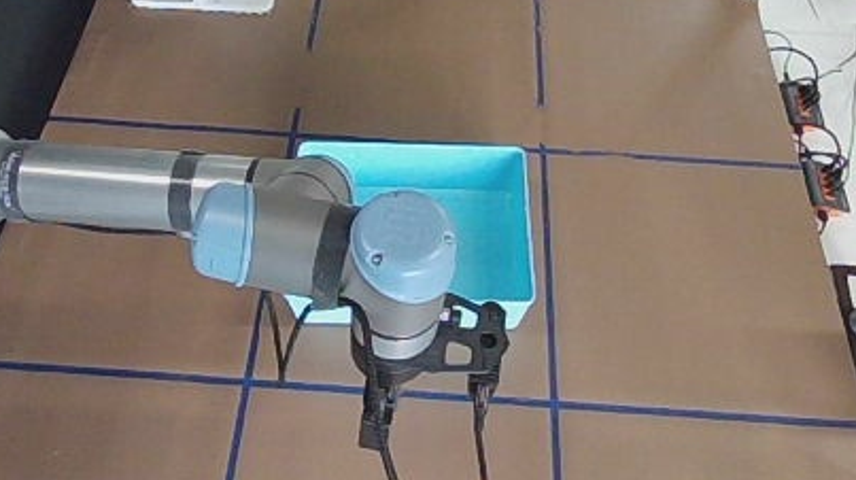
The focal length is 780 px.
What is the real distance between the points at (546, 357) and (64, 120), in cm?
83.7
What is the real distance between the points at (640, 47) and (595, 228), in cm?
38.4
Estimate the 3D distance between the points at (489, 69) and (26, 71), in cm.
81.4
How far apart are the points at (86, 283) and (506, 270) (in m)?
0.594
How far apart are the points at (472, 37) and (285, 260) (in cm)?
89.0
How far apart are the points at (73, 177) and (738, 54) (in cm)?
111.1
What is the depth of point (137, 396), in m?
1.010
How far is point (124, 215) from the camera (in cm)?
71.6
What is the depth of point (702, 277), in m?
1.116
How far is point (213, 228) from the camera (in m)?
0.571
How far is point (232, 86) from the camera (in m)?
1.313
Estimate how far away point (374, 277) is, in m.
0.549
